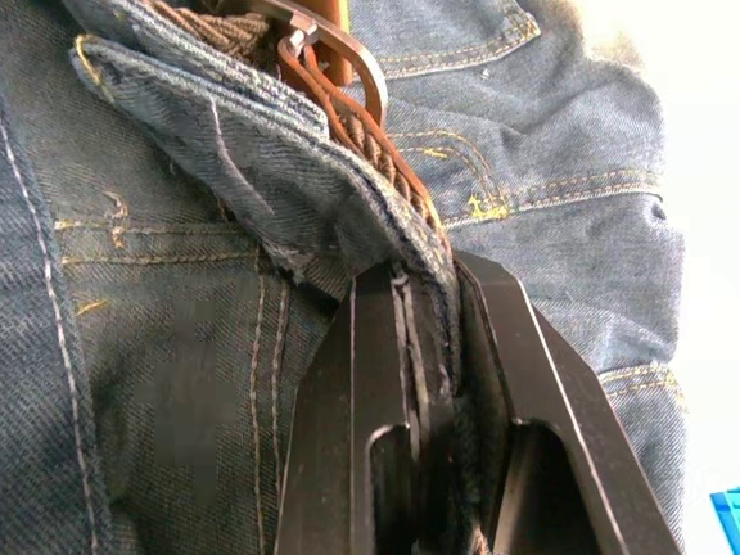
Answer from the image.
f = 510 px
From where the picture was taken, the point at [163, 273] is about 9.4 cm away.
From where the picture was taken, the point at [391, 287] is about 7.4 cm away.
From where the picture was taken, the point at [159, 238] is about 9.8 cm away.
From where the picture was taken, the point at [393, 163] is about 8.8 cm away.
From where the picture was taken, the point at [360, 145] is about 8.8 cm away.
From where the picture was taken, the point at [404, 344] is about 6.7 cm away.
